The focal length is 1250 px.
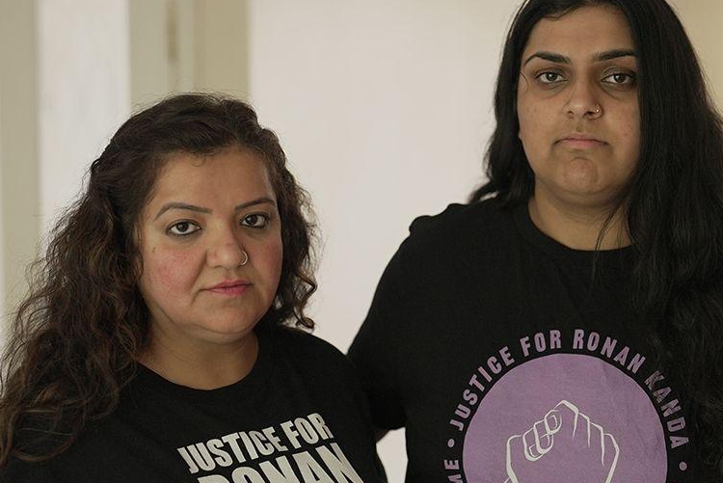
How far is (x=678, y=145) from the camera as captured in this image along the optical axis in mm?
1527

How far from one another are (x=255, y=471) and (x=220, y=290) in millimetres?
209

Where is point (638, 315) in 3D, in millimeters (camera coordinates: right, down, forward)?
(343, 92, 1542)

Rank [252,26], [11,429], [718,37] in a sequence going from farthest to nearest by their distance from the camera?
[718,37] > [252,26] > [11,429]

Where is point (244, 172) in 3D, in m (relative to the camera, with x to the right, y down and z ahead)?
(-0.13, -0.08, 1.45)

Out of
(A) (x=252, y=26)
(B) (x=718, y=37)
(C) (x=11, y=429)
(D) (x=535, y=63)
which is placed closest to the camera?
(C) (x=11, y=429)

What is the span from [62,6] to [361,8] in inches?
34.8

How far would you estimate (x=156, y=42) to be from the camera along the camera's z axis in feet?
10.8

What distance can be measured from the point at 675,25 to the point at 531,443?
0.55m

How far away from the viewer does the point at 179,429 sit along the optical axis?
4.69ft

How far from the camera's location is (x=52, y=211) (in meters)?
3.43

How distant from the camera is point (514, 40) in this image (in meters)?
1.65

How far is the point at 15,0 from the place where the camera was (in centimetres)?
337

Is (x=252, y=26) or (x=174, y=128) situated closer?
(x=174, y=128)

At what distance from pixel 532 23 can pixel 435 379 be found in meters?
0.47

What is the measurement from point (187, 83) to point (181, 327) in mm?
1894

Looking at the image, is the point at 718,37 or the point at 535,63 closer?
the point at 535,63

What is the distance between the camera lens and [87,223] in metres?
1.48

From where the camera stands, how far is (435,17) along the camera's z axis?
422cm

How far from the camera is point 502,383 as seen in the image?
156 cm

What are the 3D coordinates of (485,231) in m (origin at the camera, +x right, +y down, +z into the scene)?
(0.17, -0.01, 1.67)

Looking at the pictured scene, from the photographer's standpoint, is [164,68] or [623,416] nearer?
[623,416]

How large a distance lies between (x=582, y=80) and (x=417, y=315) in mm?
376
